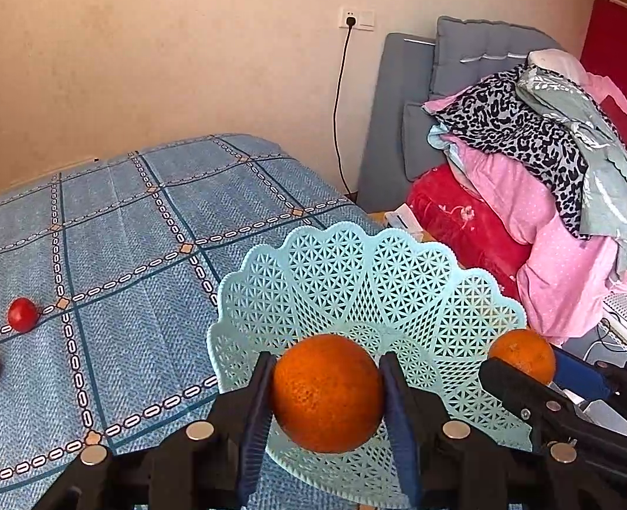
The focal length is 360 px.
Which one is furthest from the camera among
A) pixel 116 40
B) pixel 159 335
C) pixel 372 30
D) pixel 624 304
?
pixel 372 30

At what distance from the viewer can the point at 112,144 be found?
99.2cm

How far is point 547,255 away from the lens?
965mm

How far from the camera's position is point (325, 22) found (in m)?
1.131

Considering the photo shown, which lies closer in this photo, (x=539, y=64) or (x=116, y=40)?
(x=116, y=40)

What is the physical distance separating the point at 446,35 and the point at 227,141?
3.848 ft

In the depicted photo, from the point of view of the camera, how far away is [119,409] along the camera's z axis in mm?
201

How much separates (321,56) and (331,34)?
96 millimetres

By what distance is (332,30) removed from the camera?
3.832 ft

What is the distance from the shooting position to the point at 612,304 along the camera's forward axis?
886mm

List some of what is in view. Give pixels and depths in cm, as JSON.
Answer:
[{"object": "pale lattice basket", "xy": [329, 263], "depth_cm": 28.5}, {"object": "bed", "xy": [142, 240], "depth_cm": 32.5}]

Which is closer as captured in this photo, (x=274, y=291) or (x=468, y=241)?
(x=274, y=291)

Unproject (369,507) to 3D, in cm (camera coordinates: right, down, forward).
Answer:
(3.1, 14.5, 16.9)

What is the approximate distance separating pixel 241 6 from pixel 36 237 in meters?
1.006

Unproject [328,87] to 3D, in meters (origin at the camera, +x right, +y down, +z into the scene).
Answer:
(0.056, -0.665, 1.322)

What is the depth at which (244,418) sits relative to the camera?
0.266 feet

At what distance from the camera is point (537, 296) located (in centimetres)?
102.0

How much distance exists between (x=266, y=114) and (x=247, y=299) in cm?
117.2
